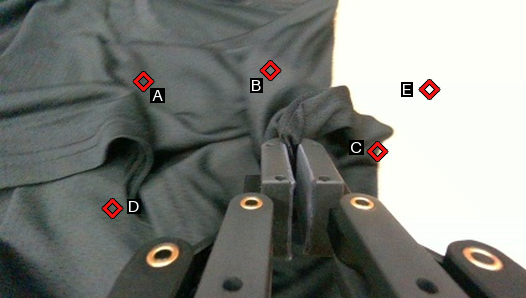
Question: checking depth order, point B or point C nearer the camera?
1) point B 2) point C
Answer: 2

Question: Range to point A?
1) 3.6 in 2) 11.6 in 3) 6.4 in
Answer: 3

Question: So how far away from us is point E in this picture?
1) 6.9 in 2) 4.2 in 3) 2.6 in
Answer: 1

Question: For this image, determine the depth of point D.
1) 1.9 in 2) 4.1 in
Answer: 2

